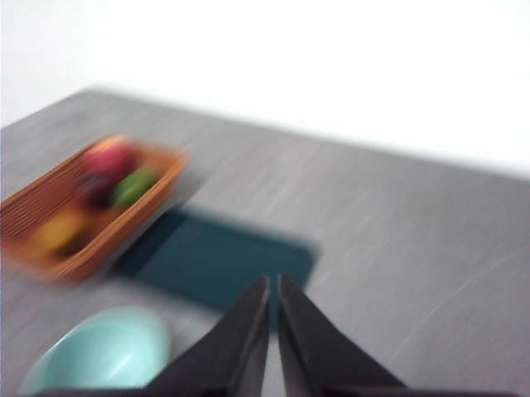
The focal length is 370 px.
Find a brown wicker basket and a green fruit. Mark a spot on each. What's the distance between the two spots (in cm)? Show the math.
Brown wicker basket: at (48, 194), depth ~ 60.8 cm
Green fruit: at (138, 181), depth ~ 60.9 cm
Difference across the image ~ 14.7 cm
Depth difference = 60.9 - 60.8 = 0.1 cm
Total distance = sqrt(difference across the image**2 + depth difference**2) = sqrt(14.7**2 + 0.1**2) = 14.7 cm
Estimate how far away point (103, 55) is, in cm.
98.8
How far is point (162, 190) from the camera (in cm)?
62.7
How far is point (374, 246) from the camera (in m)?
0.590
